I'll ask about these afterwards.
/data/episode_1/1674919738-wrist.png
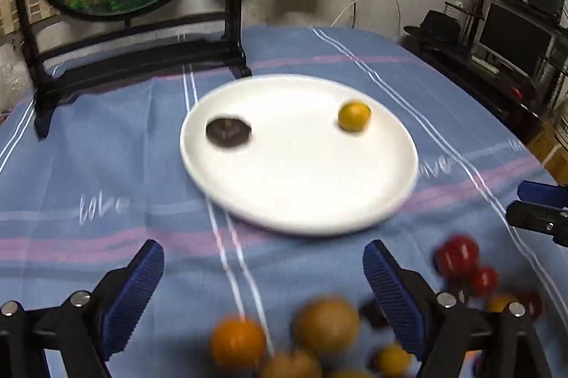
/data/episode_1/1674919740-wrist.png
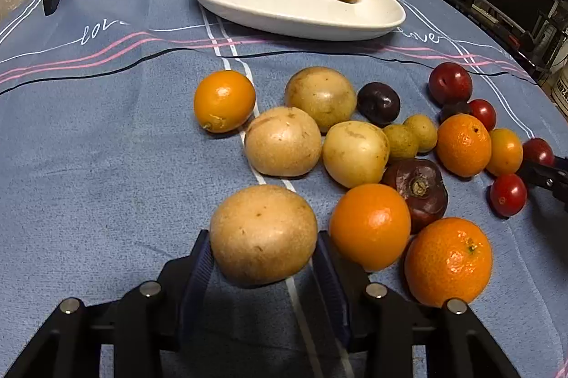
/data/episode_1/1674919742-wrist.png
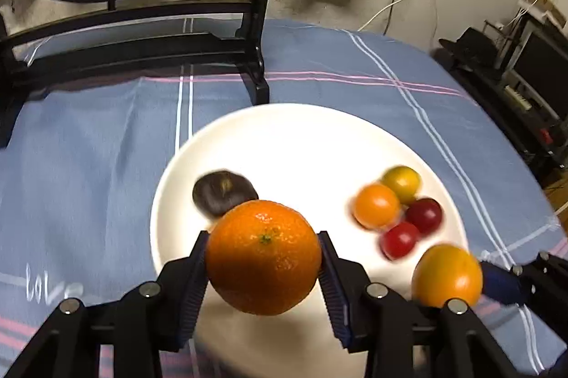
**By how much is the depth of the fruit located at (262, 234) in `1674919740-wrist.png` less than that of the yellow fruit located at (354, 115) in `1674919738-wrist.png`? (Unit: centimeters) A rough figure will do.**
22 cm.

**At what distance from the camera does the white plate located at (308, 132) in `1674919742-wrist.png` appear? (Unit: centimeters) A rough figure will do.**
27 cm.

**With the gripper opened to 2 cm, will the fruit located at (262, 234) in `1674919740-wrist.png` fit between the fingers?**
No.

